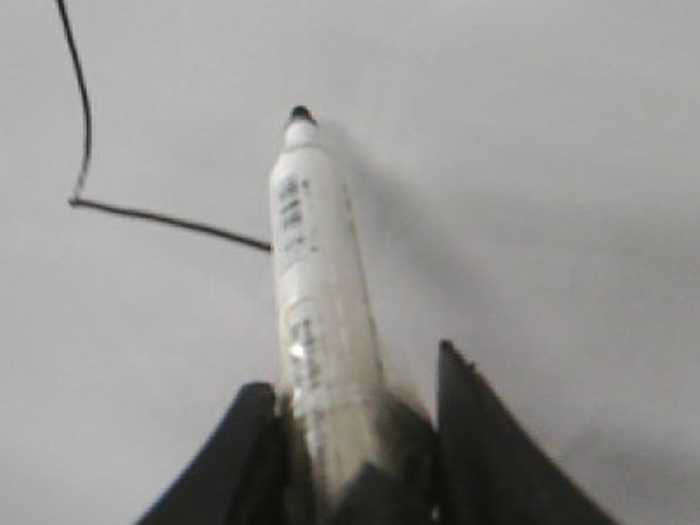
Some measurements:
Query: Give a pixel on a white marker, and its distance along the optical axis in inches. Don't guess: give missing if it isn't shown.
Result: (319, 311), 5 inches
